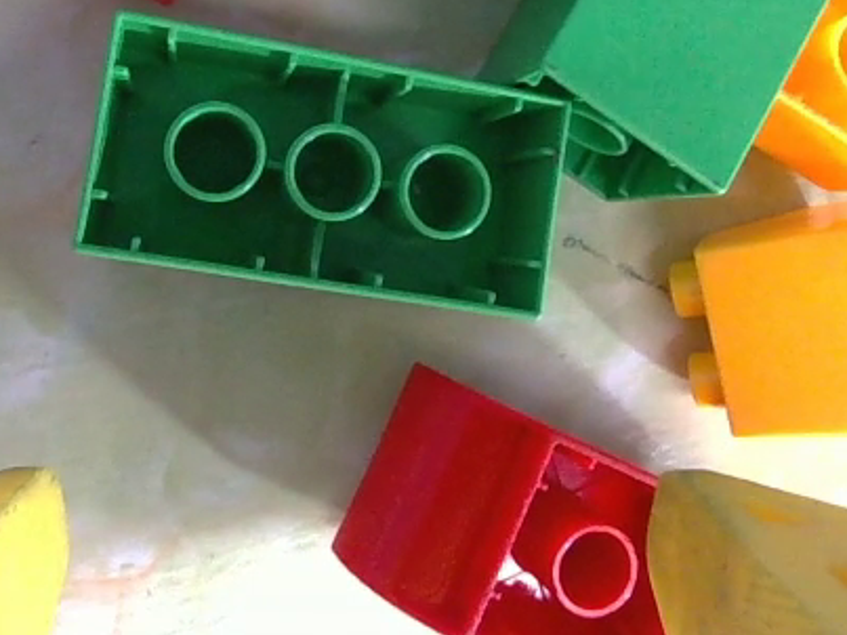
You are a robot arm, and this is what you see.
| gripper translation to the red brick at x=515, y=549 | right: 2.3 cm, then down: 2.8 cm, then forward: 1.0 cm |
